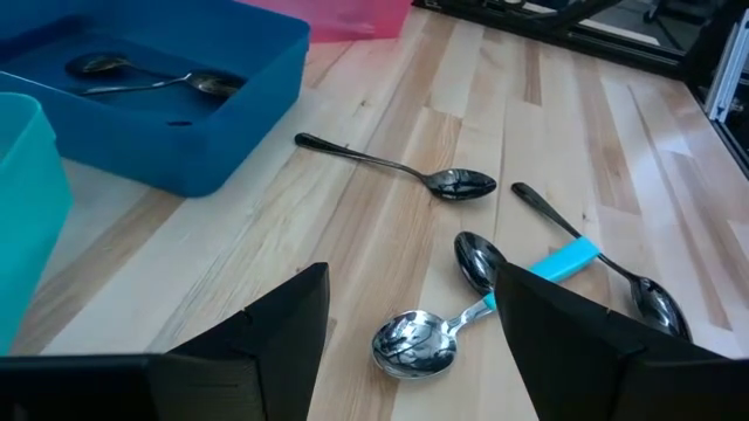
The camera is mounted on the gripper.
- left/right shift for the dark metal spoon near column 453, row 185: Right 4.9cm.
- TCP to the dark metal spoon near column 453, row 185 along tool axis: 19.8cm.
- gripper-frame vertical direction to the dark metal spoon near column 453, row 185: Down.
